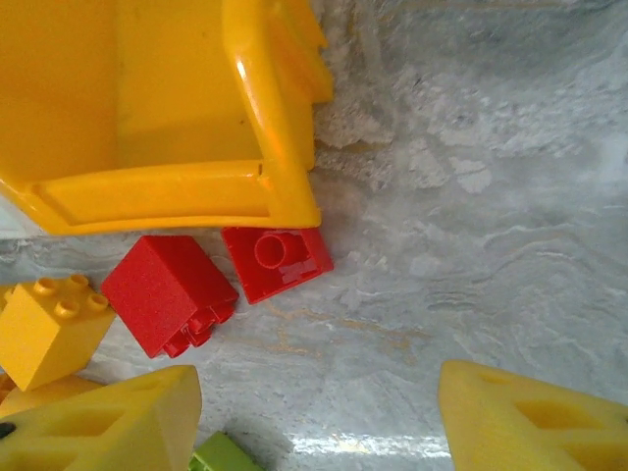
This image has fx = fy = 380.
To put the red lego near column 167, row 289 dead centre, is aiming the camera a bit more to the right the correct fix?
no
Which of the red lego near column 167, row 289 or the lime green lego near column 219, row 453 has the larger y coordinate if y increases upward in the image?
the red lego
